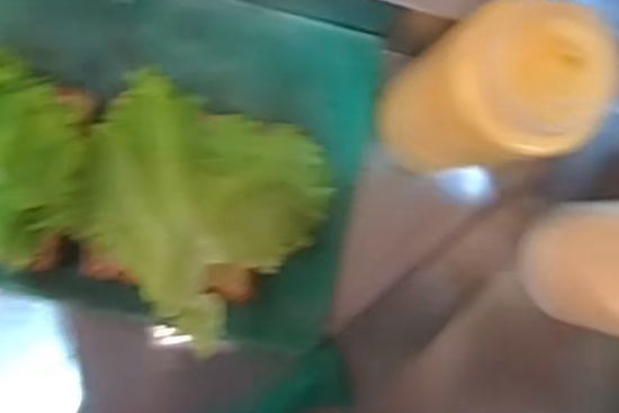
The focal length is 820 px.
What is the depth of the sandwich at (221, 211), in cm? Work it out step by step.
Edges: (115, 95), (311, 246)
True size ≈ 14.0 cm
Size in pixels = √((311 − 115)² + (246 − 95)²) = 247 px
Distance from the camera = focal length × true size / size in pixels = 820 × 14.0 / 247 = 46.5 cm
